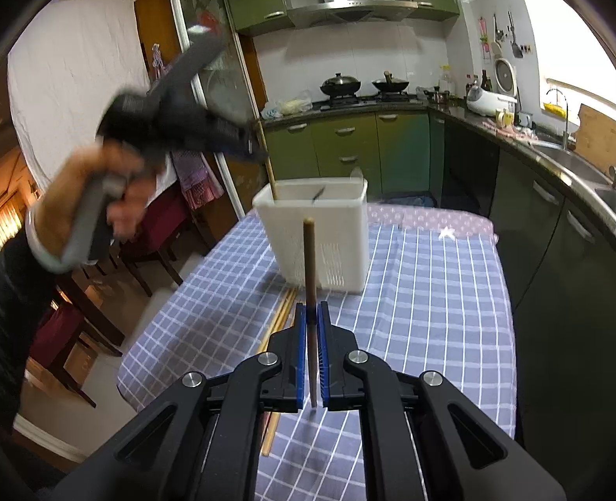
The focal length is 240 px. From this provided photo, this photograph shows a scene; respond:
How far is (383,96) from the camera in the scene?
1.519 metres

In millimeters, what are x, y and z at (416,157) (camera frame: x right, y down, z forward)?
(808, -696, 1578)

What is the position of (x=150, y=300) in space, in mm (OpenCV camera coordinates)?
(-1199, 379, 1522)

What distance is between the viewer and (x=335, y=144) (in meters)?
1.609

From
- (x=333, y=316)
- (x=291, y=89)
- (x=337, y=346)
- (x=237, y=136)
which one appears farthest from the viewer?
(x=291, y=89)

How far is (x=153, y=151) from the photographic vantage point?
15.3 cm

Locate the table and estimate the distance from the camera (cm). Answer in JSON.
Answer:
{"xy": [426, 292], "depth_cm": 32.6}

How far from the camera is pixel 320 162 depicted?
1.717 m

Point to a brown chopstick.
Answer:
(309, 269)

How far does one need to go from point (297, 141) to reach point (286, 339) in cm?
174.4

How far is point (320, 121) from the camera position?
151.0cm

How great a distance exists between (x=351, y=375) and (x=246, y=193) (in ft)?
5.036

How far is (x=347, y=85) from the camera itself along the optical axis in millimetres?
1450

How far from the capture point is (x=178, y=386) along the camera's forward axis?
0.061m

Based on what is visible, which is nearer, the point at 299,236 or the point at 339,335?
the point at 339,335

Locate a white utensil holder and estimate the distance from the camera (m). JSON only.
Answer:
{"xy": [336, 229], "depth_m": 0.284}

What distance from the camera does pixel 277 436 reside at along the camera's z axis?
0.212m

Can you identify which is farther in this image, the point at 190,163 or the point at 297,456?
the point at 190,163

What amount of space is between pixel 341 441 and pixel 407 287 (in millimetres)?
238

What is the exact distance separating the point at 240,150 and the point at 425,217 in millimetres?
411
